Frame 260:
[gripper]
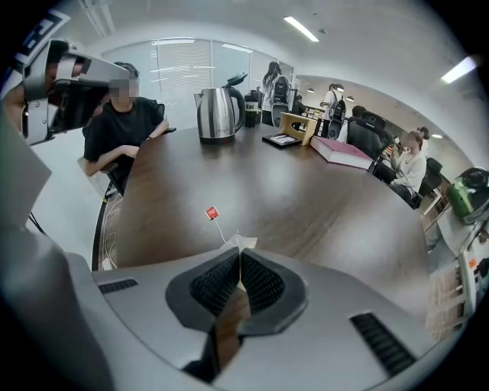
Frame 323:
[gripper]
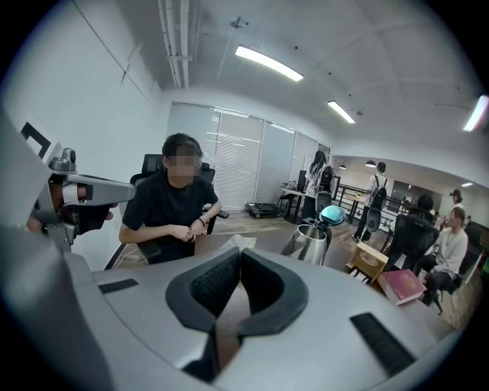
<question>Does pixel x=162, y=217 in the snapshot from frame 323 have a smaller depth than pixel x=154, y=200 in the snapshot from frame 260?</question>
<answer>no</answer>
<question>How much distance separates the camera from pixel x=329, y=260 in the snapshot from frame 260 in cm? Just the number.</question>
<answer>12.9</answer>
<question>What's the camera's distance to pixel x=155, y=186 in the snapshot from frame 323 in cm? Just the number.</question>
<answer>51.9</answer>
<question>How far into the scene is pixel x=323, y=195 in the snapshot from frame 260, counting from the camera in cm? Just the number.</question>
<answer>23.1</answer>
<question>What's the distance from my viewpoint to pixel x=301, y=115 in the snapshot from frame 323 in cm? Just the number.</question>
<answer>298.3</answer>
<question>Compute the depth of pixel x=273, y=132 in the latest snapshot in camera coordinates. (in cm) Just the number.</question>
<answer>282.2</answer>
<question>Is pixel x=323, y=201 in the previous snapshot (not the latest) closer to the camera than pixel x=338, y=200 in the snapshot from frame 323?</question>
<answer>yes</answer>
